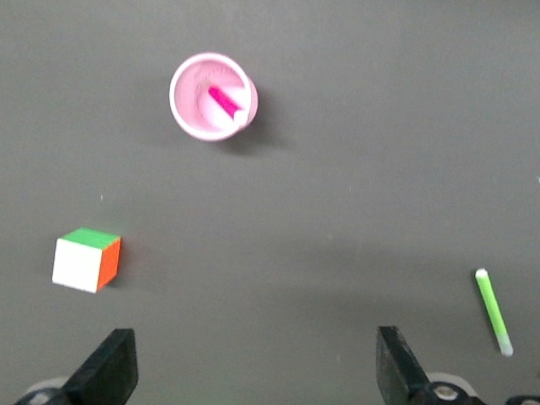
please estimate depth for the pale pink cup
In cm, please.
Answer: 50.9cm.
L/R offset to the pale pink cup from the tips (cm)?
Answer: Left by 9.5cm.
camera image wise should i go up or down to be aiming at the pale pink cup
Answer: Up.
